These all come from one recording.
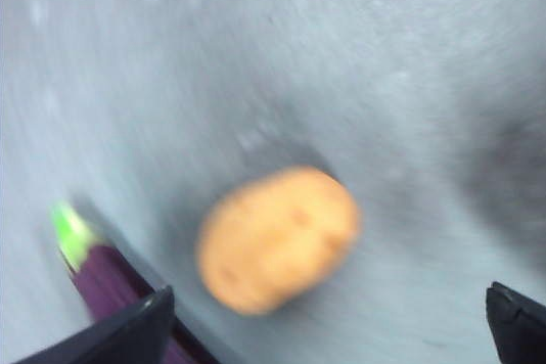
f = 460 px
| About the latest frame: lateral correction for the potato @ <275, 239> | Left. |
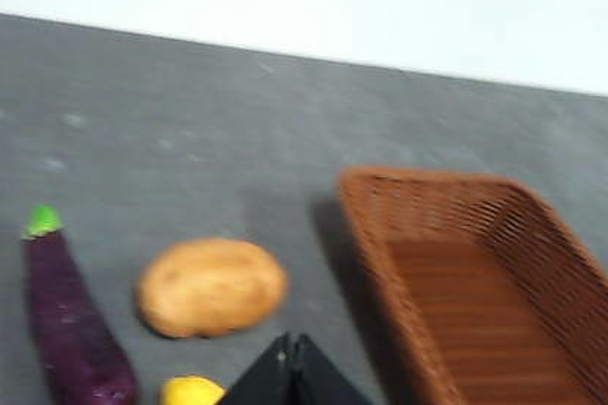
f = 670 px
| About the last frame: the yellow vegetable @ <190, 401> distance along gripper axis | 7 in. |
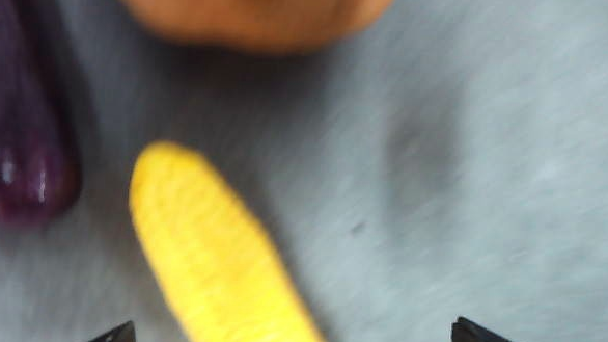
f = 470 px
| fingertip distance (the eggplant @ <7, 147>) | 4 in. |
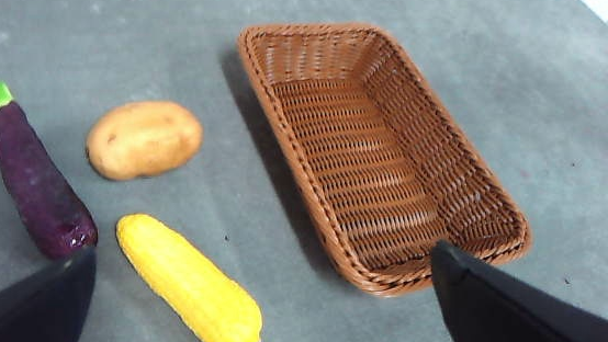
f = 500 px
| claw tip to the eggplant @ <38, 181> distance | 11 in. |
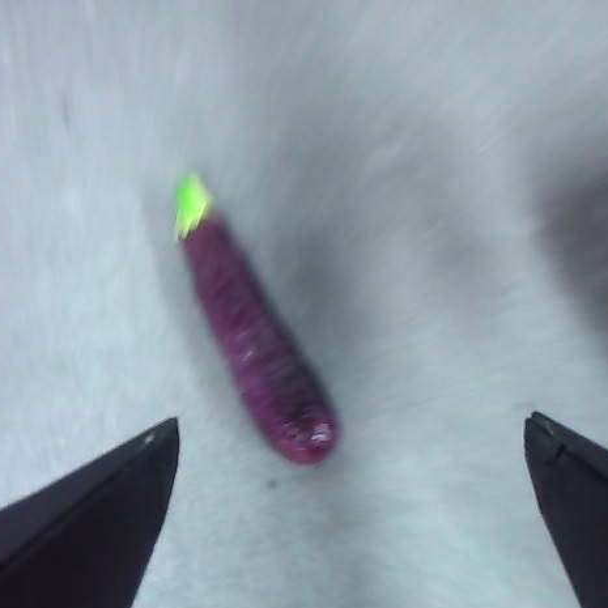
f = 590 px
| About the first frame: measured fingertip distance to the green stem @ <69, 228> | 8 in. |
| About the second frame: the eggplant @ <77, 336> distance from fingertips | 10 in. |
